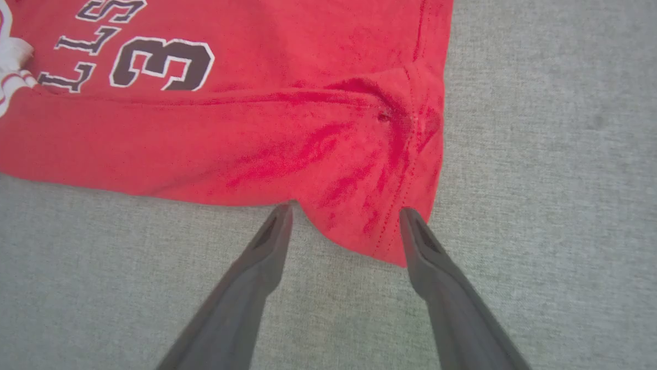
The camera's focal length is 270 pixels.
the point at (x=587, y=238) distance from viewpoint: 118 millimeters
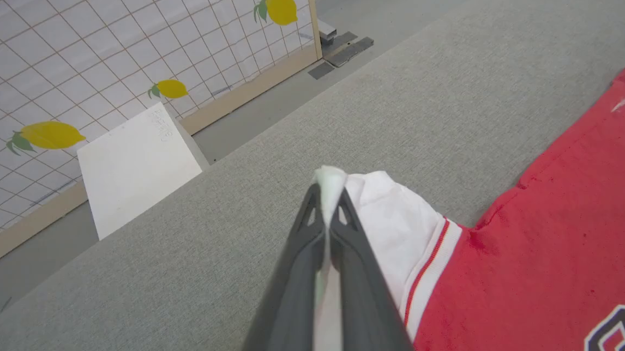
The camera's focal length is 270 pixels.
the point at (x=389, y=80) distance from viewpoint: 283 millimeters
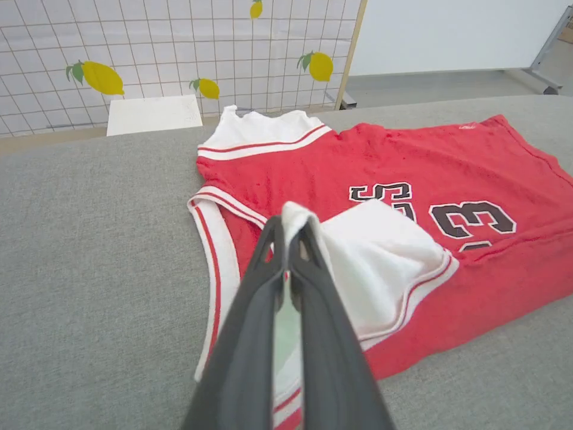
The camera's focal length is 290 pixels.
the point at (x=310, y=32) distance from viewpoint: 775 millimeters
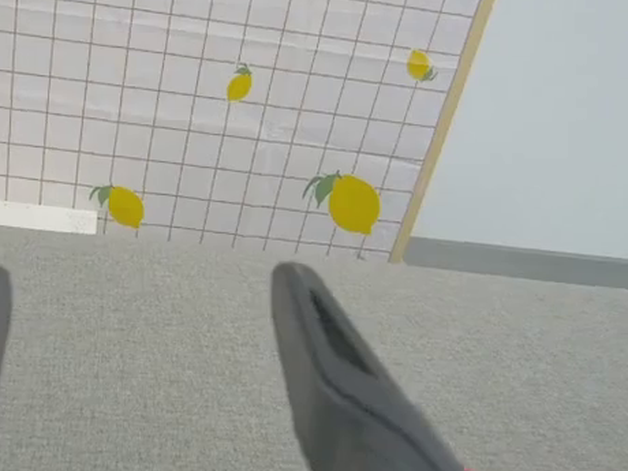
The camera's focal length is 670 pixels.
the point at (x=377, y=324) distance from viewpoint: 412 millimeters
